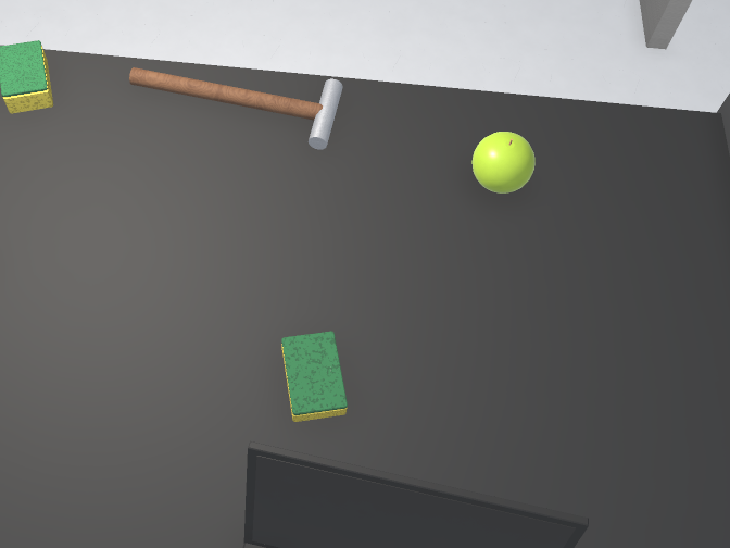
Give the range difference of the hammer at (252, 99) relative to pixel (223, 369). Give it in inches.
It's 7.2 in deeper.

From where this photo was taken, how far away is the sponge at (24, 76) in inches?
I'd estimate 45.0 in.

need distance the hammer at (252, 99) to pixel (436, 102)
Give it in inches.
roughly 10.6 in

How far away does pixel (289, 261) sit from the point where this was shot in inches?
The camera is 42.4 in from pixel (289, 261).

